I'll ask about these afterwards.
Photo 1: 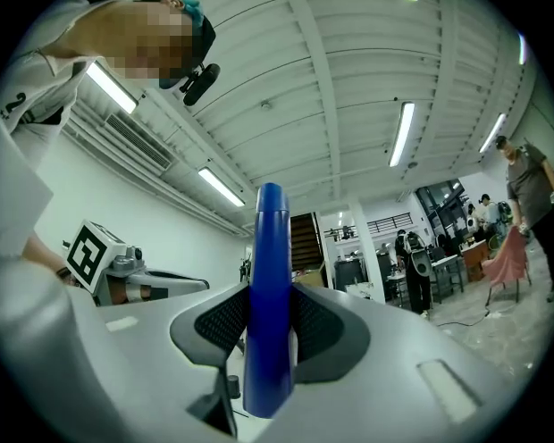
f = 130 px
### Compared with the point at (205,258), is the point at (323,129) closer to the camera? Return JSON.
{"value": true}

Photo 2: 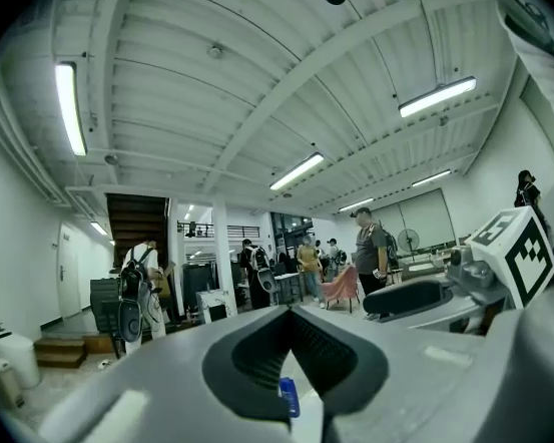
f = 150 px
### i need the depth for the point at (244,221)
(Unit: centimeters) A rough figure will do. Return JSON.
{"value_cm": 536}

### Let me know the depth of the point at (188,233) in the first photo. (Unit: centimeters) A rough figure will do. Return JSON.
{"value_cm": 272}

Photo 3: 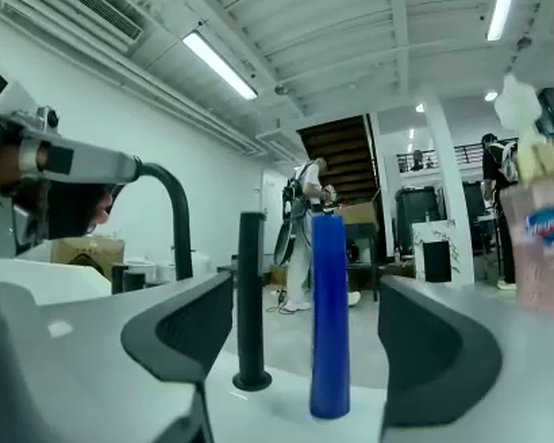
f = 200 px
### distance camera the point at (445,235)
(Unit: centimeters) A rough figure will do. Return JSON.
{"value_cm": 162}

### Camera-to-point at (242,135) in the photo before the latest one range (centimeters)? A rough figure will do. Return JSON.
{"value_cm": 176}

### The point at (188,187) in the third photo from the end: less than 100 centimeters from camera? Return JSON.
{"value": false}

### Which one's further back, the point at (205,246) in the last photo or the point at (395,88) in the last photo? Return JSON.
{"value": "point at (205,246) in the last photo"}

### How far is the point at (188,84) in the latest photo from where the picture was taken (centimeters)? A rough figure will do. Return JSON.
{"value_cm": 247}

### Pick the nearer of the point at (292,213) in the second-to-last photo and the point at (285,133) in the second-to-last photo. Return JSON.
{"value": "point at (285,133) in the second-to-last photo"}

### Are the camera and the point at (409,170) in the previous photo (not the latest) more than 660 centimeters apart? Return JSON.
{"value": false}

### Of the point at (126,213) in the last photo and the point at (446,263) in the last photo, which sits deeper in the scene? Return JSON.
{"value": "point at (126,213) in the last photo"}

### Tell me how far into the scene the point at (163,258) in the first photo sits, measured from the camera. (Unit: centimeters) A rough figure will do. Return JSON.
{"value_cm": 205}

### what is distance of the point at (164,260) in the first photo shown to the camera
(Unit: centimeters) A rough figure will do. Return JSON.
{"value_cm": 206}

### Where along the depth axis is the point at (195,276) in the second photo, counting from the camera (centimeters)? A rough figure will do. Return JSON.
{"value_cm": 254}

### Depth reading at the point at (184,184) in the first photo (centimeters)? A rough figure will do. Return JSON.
{"value_cm": 240}

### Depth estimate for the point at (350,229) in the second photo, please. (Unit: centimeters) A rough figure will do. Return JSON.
{"value_cm": 421}

